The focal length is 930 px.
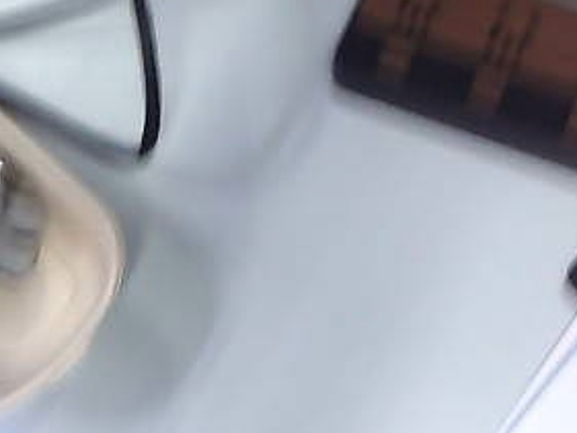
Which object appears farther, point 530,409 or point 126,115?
point 126,115

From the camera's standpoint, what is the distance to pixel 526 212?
443 mm

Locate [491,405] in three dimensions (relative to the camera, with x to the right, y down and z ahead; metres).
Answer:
(0.085, 0.080, 0.420)

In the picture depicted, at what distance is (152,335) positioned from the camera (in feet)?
1.424

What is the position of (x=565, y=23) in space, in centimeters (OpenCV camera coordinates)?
(12.1, -8.6, 43.3)

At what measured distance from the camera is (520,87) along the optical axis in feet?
1.398

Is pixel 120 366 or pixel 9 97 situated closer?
pixel 120 366

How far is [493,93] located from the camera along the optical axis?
1.398ft

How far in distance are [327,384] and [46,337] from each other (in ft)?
0.434

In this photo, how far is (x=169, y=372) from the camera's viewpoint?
1.408 feet

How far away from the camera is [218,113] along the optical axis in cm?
46.2

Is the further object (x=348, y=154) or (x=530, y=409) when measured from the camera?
(x=348, y=154)

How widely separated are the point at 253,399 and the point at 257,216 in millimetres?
85

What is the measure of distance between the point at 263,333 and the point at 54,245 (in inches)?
4.33

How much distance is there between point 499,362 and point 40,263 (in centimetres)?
21.4

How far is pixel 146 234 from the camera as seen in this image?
0.447 metres

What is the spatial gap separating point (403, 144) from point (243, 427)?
0.152 metres

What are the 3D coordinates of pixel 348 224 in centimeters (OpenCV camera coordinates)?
(2.7, 0.4, 44.5)

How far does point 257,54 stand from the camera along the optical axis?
0.470 m

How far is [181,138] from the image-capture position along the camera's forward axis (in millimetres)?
460

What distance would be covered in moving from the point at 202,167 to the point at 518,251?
0.150 m
